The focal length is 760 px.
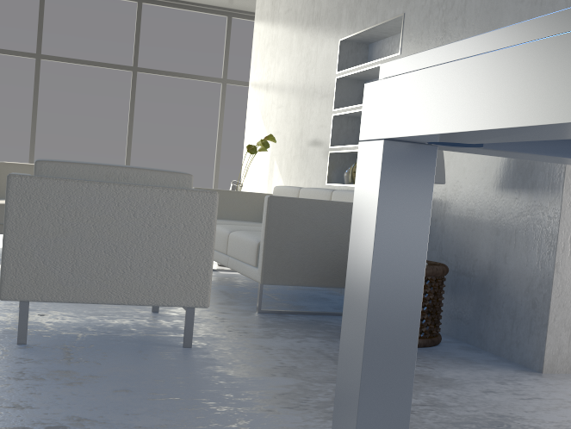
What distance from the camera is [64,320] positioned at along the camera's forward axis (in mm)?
3170

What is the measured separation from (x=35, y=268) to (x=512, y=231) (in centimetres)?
192

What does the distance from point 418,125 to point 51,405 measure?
1.33 metres

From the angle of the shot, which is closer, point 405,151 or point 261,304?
point 405,151

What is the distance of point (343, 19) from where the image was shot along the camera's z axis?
5.19 meters

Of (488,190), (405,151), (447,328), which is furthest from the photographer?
(447,328)

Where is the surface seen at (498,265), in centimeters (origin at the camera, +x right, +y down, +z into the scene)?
(92, 22, 331)

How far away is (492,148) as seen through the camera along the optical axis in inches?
51.5

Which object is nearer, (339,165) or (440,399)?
(440,399)

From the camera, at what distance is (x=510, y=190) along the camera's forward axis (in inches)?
129

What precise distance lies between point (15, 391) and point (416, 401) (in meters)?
1.20

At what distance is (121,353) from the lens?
2657 mm

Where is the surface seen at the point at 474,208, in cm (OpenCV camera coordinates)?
(87, -3, 351)

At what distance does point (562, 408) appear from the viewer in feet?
8.05

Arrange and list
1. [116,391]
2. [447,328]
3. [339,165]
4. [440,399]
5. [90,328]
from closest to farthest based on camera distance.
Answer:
[116,391] < [440,399] < [90,328] < [447,328] < [339,165]

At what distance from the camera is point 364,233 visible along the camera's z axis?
4.33 ft

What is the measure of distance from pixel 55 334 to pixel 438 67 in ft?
7.10

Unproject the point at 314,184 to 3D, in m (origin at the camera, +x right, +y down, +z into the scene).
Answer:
(0.21, -0.21, 5.46)

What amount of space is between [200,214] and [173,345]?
51 cm

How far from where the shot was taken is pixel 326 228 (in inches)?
151

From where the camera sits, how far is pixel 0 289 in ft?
8.56

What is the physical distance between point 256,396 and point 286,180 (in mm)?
3887

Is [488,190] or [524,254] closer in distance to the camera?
[524,254]
